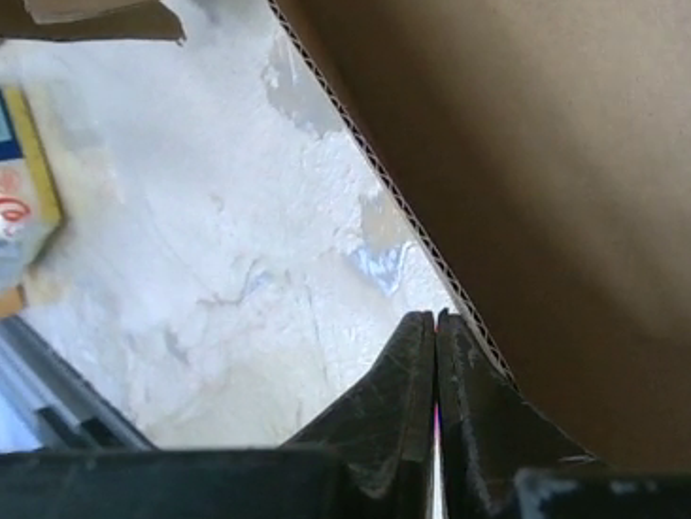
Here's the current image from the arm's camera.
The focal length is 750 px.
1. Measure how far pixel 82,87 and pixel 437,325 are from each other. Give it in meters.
roughly 0.254 metres
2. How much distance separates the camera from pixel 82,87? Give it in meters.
roughly 0.340 metres
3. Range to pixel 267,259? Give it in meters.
roughly 0.239 metres
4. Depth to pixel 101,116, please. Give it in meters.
roughly 0.329 metres
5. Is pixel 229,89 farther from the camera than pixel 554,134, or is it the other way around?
pixel 229,89
